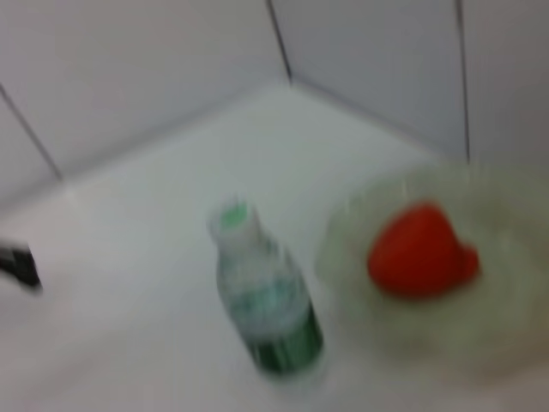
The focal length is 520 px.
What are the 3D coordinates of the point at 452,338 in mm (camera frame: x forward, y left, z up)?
(405, -133, -102)

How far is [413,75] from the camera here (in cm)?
57.2

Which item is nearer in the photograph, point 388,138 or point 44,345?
point 44,345

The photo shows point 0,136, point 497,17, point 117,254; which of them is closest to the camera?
point 497,17

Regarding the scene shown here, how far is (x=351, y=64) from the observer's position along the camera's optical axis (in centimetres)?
67.4

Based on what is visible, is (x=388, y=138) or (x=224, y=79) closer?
(x=388, y=138)

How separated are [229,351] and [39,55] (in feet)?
1.639

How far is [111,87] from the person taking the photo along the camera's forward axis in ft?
2.525

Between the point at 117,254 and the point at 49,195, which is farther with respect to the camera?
the point at 49,195

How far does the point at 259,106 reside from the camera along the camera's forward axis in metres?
0.835

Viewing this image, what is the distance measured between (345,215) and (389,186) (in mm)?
52

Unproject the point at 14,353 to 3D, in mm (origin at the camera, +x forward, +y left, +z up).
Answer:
(520, 264, -145)

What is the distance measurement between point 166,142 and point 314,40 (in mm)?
274

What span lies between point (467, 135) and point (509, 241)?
0.137 meters

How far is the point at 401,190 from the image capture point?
0.492m

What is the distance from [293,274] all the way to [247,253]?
0.041 metres

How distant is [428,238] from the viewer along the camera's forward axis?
16.17 inches

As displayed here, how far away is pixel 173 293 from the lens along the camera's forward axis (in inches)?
20.84

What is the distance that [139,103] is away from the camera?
798mm

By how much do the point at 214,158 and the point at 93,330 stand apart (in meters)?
0.305

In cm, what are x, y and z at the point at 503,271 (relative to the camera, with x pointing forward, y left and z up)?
(43.9, -18.6, -5.4)

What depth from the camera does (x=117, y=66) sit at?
2.480ft

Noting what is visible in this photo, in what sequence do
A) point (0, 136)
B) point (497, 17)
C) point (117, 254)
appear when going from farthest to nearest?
point (0, 136), point (117, 254), point (497, 17)
